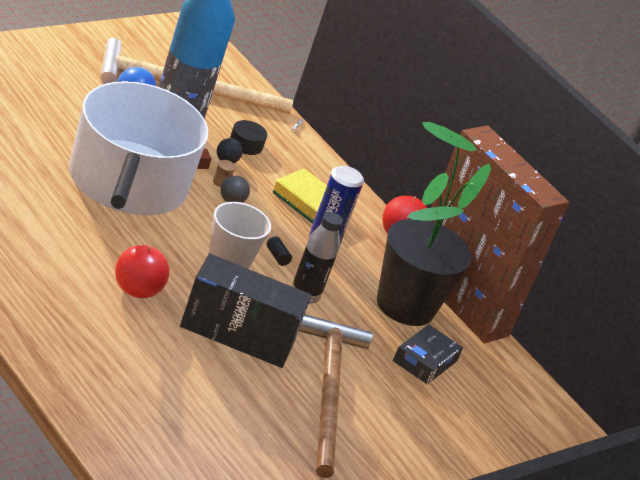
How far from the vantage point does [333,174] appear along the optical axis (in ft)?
10.33

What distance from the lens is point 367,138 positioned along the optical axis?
3882 millimetres

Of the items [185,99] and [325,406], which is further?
[185,99]

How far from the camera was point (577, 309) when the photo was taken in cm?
351.0

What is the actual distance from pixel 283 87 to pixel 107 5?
0.47m

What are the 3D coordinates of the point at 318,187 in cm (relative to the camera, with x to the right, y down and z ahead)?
(-0.2, -8.6, 330.0)

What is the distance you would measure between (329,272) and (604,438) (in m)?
0.59

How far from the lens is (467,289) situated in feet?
10.32

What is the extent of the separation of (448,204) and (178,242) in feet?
1.39

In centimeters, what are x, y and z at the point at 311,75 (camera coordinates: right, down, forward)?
(-1.7, -32.4, 398.6)

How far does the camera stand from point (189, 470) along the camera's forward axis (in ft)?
8.93

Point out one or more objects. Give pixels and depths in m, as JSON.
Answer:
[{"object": "hammer", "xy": [220, 89], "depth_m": 3.465}, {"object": "cap", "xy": [249, 136], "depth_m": 3.357}]

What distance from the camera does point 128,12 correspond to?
4.87 m

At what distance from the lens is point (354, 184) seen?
3142mm

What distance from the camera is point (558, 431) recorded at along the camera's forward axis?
3019 millimetres

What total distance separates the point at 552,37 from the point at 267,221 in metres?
2.49

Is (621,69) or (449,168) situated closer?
(449,168)

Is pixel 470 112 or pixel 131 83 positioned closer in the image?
pixel 131 83
